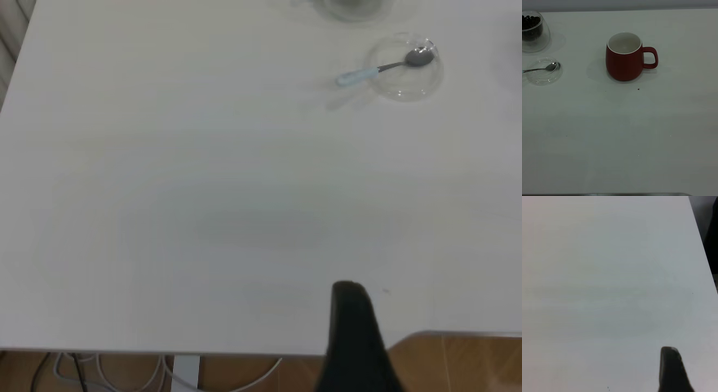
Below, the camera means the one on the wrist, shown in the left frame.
Tell me the distance between the camera and the spot at pixel (220,367).
In camera coordinates, the spot at pixel (220,367) has a depth of 1412 mm.

How far is it from the spoon at (384,69) over to the spot at pixel (220,367)?
Going straight from the spoon at (384,69) to the spot at pixel (220,367) covers 1067 mm.

Which one is more in the foreground, the spot at pixel (26,304) or the spoon at (384,69)?
Comparing the spot at pixel (26,304) and the spoon at (384,69), the smaller distance from the camera belongs to the spot at pixel (26,304).

Answer this for the image: the spot at pixel (369,136) closer to the camera than the spot at pixel (294,374)?
Yep

